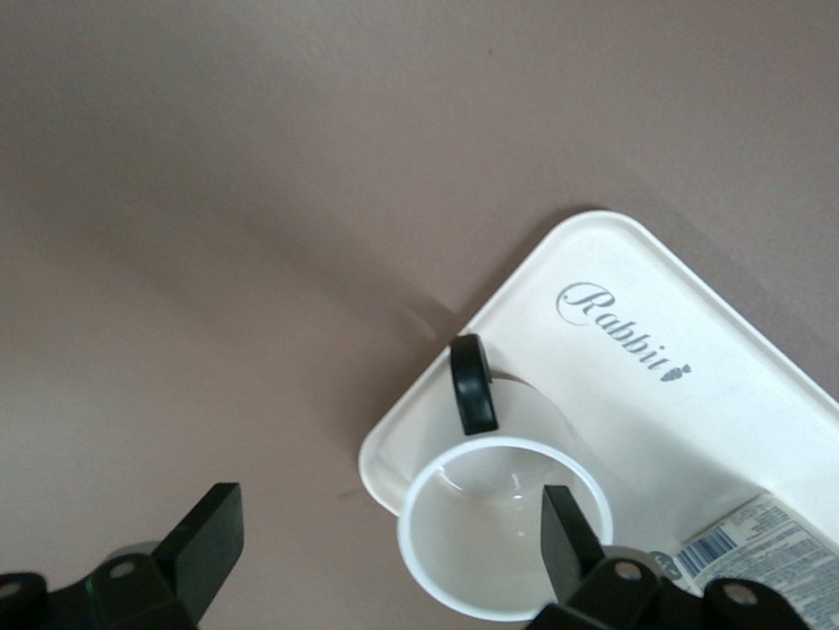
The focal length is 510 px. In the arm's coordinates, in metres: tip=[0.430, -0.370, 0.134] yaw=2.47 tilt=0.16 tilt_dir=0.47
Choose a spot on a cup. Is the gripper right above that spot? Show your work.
Cup: at (506, 578)
Spot straight below the gripper: (420, 375)
Error right in the image ≈ 0.046 m
Error up in the image ≈ -0.090 m
Image right, in the arm's axes = (cos(yaw), sin(yaw)) = (cos(2.47), sin(2.47)) = (-0.783, 0.622)
Image up, in the arm's axes = (-sin(yaw), cos(yaw)) = (-0.622, -0.783)
Move = error right × image right + error up × image up = 0.046 × (-0.783, 0.622) + (-0.090) × (-0.622, -0.783) = (0.020, 0.099) m
Target = tip + move = (0.430, -0.370) + (0.020, 0.099) = (0.450, -0.271) m
Length of the move = √(0.020² + 0.099²) = 0.101 m
Lined up (within 0.02 m)? 0.101 ≥ 0.02, so no
